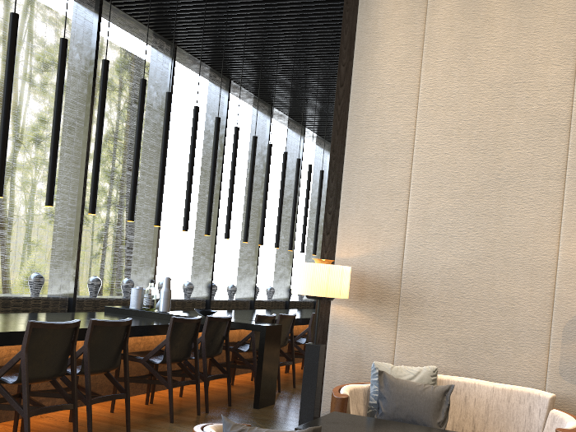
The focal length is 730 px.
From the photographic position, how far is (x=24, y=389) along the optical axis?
4133 millimetres

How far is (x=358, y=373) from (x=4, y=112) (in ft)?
9.85

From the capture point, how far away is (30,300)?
23.1 feet

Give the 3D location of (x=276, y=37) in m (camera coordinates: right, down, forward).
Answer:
(-0.14, -2.04, 8.60)

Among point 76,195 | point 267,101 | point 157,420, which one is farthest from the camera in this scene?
point 267,101

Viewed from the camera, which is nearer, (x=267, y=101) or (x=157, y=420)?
(x=157, y=420)

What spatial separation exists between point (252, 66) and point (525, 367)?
21.0 feet

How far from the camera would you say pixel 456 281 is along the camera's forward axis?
471 centimetres

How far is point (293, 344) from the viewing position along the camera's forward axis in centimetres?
798

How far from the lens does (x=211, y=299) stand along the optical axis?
10505 mm

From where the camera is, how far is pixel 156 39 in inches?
354

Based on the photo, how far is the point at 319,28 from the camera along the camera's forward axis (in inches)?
322

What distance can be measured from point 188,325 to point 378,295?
1.71 meters

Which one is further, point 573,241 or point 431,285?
point 431,285

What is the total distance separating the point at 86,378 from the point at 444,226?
8.32 feet

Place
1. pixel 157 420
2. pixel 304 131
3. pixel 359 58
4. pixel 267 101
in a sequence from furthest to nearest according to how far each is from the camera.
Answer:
pixel 304 131, pixel 267 101, pixel 157 420, pixel 359 58

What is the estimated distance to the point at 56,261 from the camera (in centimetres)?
738

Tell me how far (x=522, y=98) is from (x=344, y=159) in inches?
47.8

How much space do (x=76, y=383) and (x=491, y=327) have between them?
266 cm

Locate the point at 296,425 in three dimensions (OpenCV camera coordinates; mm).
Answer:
(72, 1727, 5880)

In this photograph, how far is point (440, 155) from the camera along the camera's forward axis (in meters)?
4.85

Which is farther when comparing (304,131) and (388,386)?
(304,131)

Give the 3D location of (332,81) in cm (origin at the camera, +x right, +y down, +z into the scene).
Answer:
(61, -182, 1017)
